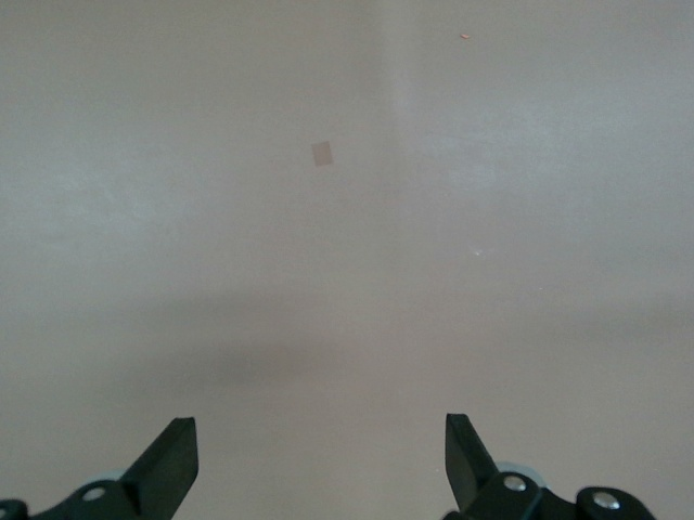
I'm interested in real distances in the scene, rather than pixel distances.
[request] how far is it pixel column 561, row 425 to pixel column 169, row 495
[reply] 23.6 inches
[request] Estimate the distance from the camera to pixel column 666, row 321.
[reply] 22.2 inches
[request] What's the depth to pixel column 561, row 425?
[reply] 23.1 inches
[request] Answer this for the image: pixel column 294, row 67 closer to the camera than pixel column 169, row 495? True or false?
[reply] false
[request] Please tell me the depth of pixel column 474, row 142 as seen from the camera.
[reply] 21.4 inches
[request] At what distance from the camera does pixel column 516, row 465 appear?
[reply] 23.5 inches
